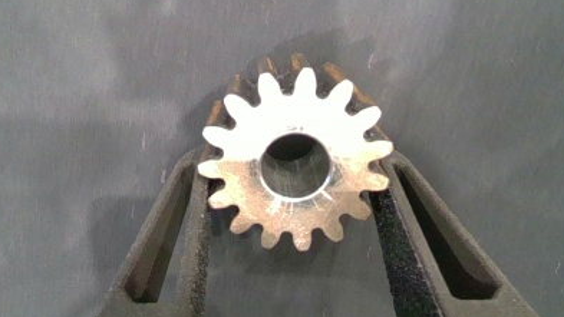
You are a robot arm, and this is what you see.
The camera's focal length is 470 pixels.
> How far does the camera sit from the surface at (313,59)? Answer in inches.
Approx. 5.0 in.
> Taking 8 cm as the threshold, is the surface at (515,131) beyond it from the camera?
Yes.
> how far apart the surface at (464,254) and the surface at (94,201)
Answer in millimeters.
Approx. 101 mm.
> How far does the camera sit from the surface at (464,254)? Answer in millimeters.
Approx. 88 mm.
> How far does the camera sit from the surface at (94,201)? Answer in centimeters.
Approx. 13.5 cm.
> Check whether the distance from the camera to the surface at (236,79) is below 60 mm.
No.
